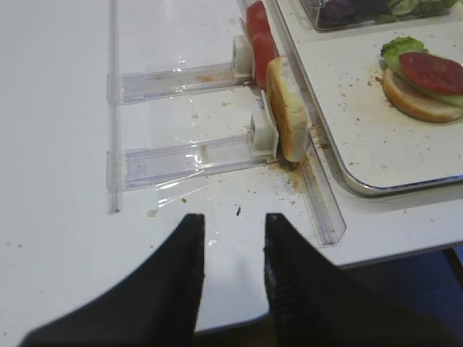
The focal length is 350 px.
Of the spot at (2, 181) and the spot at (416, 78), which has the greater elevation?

spot at (416, 78)

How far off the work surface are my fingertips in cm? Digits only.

16.0

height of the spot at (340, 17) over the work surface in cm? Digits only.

1.7

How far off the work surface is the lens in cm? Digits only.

27.6

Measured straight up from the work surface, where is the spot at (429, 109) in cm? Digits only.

1.7

